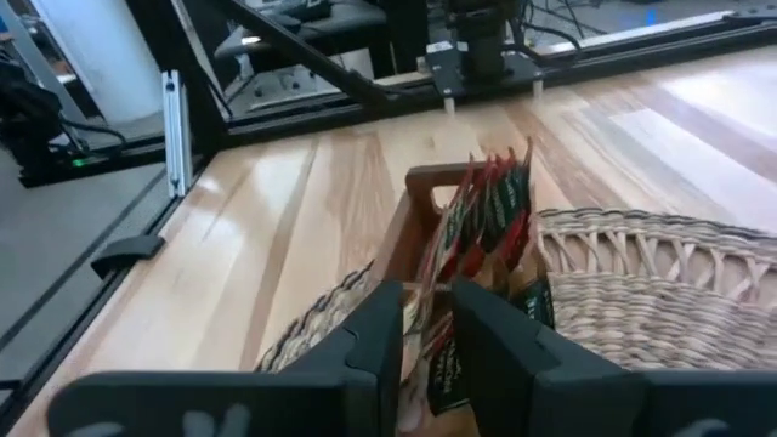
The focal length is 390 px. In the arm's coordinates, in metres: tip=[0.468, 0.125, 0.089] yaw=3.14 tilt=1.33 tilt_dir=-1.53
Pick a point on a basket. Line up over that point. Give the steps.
Basket: at (664, 278)
Going straight down, the gripper lands at: (438, 365)
Error right in the picture: about 0.133 m
Error up in the picture: about 0.085 m
Picture right, in the arm's axes = (cos(yaw), sin(yaw)) = (cos(3.14), sin(3.14)) = (-1.000, 0.002)
Picture up, in the arm's axes = (-sin(yaw), cos(yaw)) = (-0.002, -1.000)
Move = error right * picture right + error up * picture up = 0.133 * (-1.000, 0.002) + 0.085 * (-0.002, -1.000) = (-0.133, -0.085) m
Goal = tip + move = (0.468, 0.125) + (-0.133, -0.085) = (0.335, 0.040) m
Distance to move = sqrt((-0.133)^2 + (-0.085)^2) = 0.158 m
Already lined up (within 0.02 m)? 0.158 >= 0.02, so no
